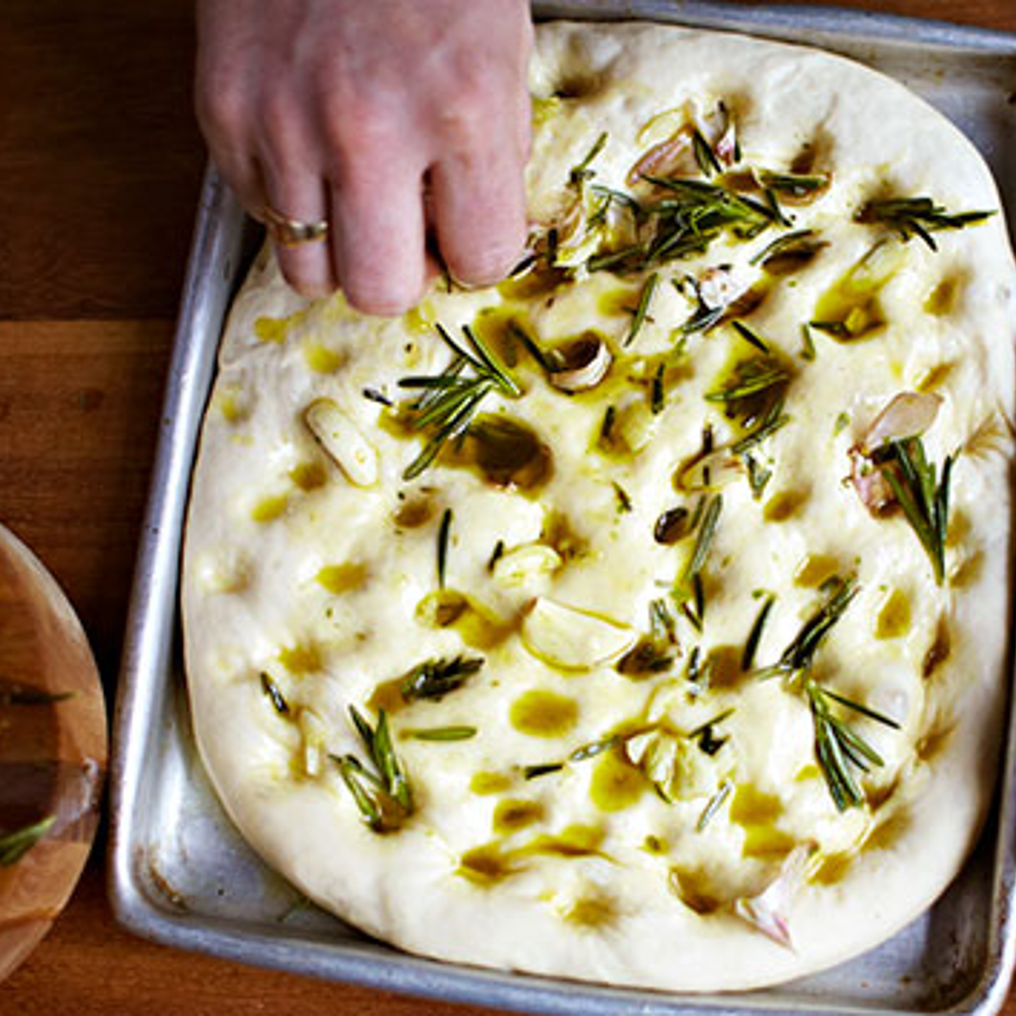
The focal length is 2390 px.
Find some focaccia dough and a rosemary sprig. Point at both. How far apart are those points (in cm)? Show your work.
Focaccia dough: at (586, 566), depth ≈ 70.6 cm
Rosemary sprig: at (454, 394), depth ≈ 71.5 cm
Difference in the image plane ≈ 6.5 cm
Depth difference = 71.5 − 70.6 = 0.9 cm
Total distance = √(difference in the image plane² + depth difference²) = √(6.5² + 0.9²) = 6.6 cm
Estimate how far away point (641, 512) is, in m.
0.71
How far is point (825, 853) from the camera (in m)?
0.70
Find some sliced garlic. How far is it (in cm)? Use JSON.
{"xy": [572, 635], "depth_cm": 69.8}
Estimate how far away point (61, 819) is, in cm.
67.4
